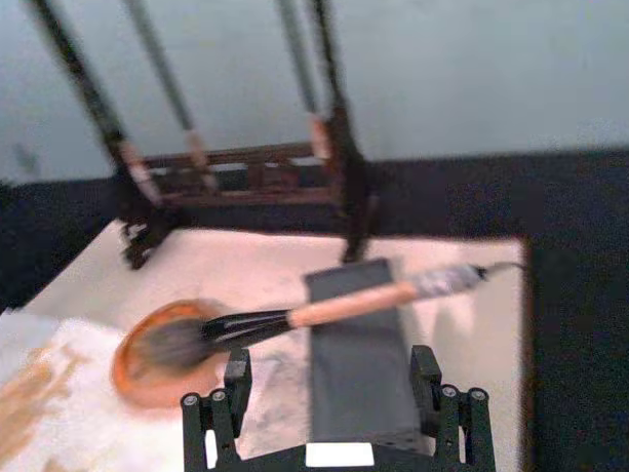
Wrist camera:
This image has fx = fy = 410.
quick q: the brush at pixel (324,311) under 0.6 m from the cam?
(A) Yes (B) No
A
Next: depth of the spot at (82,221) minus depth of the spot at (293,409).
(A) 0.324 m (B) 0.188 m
A
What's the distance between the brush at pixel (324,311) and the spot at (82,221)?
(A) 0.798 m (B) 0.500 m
B
